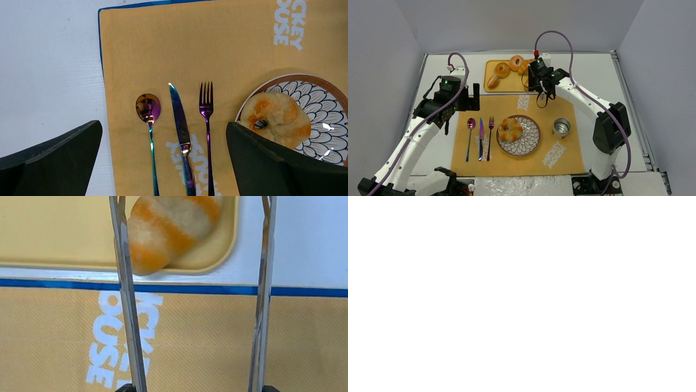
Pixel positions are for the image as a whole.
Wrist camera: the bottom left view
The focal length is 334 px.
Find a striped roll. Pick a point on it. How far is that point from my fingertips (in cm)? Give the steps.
Where the fingertips would meet: pixel (197, 391), depth ≈ 14.9 cm
Striped roll: pixel (183, 198), depth ≈ 23.8 cm
Ahead = object depth - fingertip depth = 23.8 - 14.9 = 8.9 cm
Right of the fingertips ≈ -1.0 cm
Down from the fingertips ≈ -12.5 cm
Total distance = sqrt(ahead^2 + right^2 + down^2) = sqrt(8.9^2 + (-1.0)^2 + (-12.5)^2) = 15.4 cm
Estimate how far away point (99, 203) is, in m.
0.276
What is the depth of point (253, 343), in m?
0.285
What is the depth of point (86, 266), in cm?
28.2
